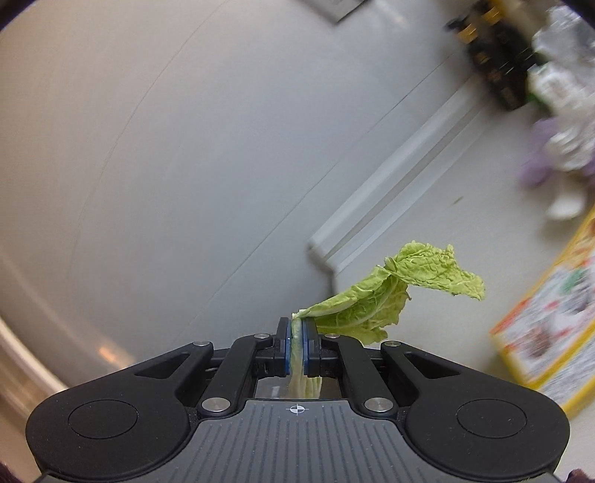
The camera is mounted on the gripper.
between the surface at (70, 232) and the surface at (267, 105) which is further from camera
the surface at (70, 232)
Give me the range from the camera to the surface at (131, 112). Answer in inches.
12.8 inches
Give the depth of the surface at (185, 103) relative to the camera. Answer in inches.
12.8 inches
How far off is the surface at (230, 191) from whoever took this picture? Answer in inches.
15.1 inches
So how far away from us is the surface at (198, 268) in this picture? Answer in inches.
17.4 inches
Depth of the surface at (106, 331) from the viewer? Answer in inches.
20.3 inches
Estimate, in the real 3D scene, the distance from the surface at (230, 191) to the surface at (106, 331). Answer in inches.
18.3 inches
